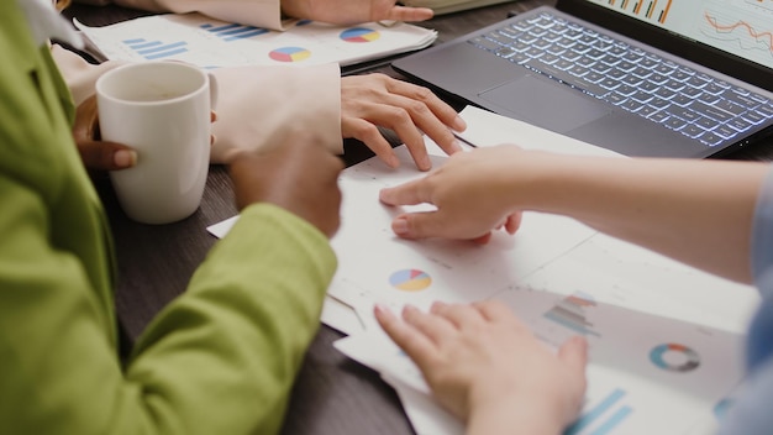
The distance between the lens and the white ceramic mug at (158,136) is 68.6 centimeters.
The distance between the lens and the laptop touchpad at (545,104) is 87.4 centimeters.
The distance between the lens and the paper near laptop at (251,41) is 95.4 centimeters.
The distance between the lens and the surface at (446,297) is 67.4 centimeters.
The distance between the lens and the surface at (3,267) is 52.4 centimeters.
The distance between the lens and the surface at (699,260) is 67.0 centimeters.
